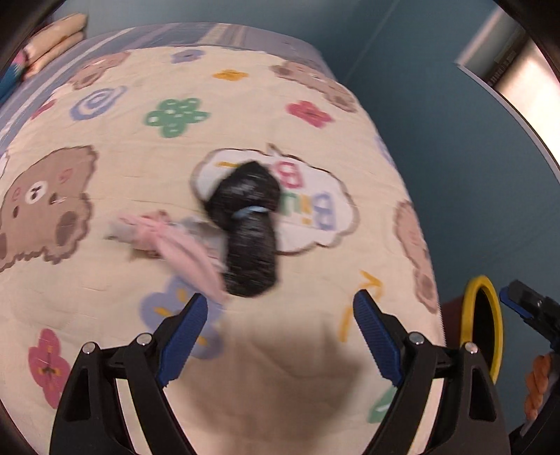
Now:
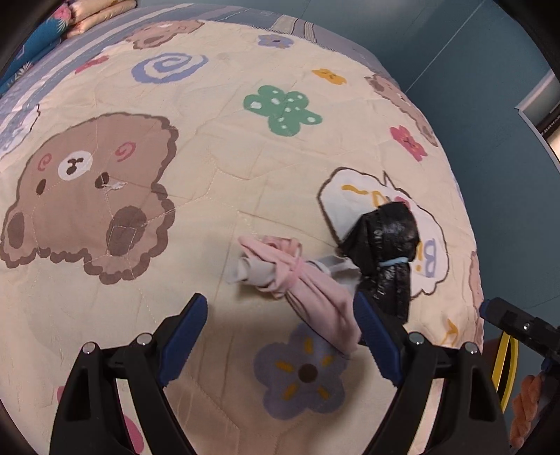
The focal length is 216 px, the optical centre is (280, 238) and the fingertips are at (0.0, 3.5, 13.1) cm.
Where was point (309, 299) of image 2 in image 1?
[168, 251]
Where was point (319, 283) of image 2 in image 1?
[174, 238]
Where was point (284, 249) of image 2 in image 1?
[153, 218]
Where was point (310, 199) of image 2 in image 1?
[184, 180]
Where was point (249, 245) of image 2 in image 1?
[124, 217]
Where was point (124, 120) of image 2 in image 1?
[65, 153]
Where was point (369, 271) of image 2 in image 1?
[224, 225]
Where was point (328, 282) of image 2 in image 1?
[183, 236]
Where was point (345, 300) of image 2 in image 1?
[197, 249]
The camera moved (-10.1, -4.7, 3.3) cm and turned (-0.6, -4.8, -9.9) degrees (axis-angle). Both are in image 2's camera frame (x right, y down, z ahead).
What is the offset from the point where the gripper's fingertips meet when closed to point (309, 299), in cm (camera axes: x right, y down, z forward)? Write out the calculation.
Same point in image 1: (168, 251)
Lens distortion: too large to triangulate
Depth ≈ 14.0 cm
Right of the camera ≈ 2.0 cm
Down from the camera ≈ 4.1 cm
Offset = (right, down, depth) − fingertips = (2.0, 4.1, 14.0) − (0.0, 3.5, 13.1) = (2.0, 0.6, 0.9) cm
Would the fingertips close on that exact spot? maybe
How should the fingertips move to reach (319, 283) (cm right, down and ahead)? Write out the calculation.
Same point in image 1: (174, 238)
Lens distortion: too large to triangulate
Depth ≈ 14.3 cm
Right of the camera ≈ 2.7 cm
Down from the camera ≈ 3.1 cm
Offset = (right, down, depth) − fingertips = (2.7, 3.1, 14.3) − (0.0, 3.5, 13.1) = (2.7, -0.4, 1.2) cm
Would the fingertips close on that exact spot? maybe
